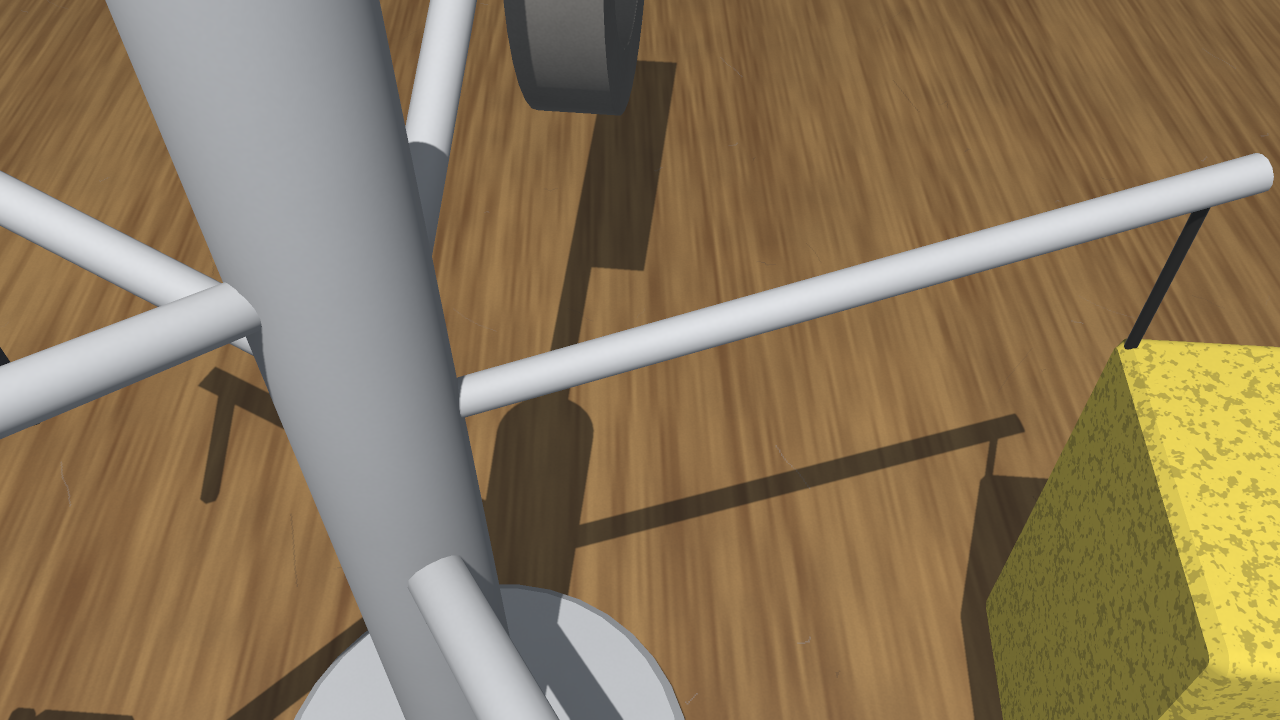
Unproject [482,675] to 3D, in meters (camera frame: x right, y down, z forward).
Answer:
(-0.024, 0.049, 0.159)

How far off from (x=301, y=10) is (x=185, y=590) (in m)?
0.274

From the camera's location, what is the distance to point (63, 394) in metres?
0.116

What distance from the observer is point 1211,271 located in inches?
16.80

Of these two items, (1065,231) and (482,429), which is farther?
(482,429)

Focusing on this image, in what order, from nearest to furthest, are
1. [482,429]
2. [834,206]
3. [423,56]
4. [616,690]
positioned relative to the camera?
[423,56]
[616,690]
[482,429]
[834,206]

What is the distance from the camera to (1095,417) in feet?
0.693

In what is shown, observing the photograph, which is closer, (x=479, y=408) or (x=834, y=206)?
(x=479, y=408)

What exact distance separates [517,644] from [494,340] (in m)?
0.136

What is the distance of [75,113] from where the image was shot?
1.651ft

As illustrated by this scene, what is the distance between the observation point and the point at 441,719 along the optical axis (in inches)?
8.78

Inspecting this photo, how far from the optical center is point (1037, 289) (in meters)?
0.420

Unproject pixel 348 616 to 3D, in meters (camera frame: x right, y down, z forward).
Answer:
(-0.091, 0.080, 0.323)

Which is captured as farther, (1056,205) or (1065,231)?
(1056,205)

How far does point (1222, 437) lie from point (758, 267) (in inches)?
10.04

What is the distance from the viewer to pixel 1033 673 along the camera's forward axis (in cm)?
23.9

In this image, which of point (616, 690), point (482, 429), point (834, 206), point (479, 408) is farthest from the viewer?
point (834, 206)

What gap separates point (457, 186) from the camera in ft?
1.526

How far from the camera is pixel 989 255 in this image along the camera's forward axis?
0.168m

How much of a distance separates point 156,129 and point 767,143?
291mm

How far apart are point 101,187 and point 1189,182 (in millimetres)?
447

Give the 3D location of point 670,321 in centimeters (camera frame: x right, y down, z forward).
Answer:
(0.5, -0.6, 16.8)

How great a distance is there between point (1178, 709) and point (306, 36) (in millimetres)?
166
